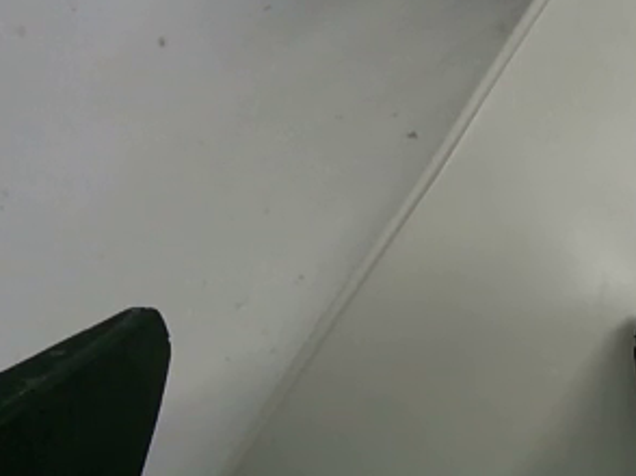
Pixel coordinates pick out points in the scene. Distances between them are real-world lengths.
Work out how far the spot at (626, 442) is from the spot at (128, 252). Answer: Best guess: 0.242 m.
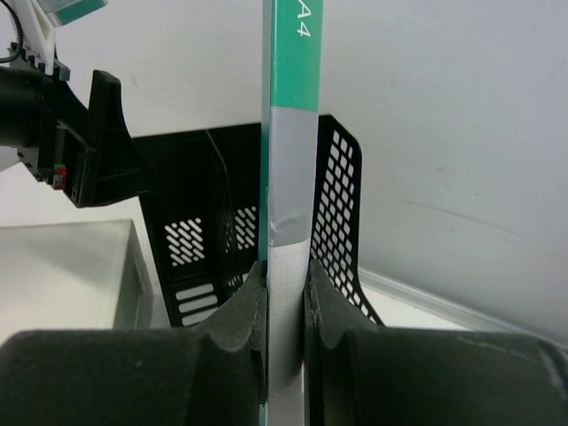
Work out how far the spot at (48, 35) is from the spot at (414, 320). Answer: Best guess: 0.565 m.
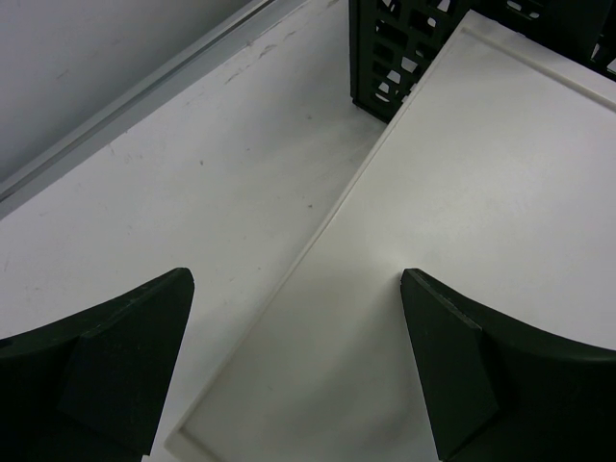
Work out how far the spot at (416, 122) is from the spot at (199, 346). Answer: Best guess: 0.253 m.
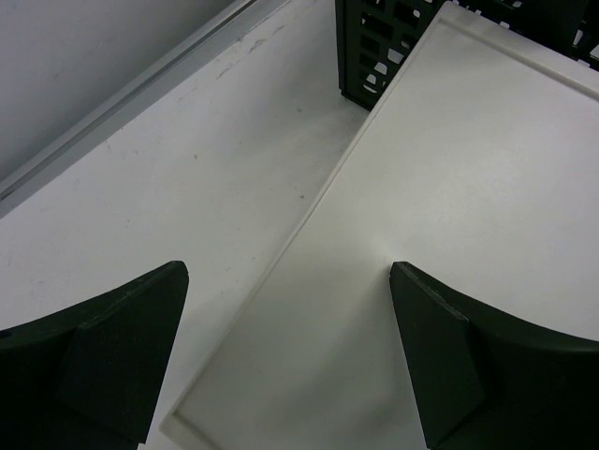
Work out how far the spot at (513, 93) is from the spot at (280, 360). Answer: Best guess: 0.148 m.
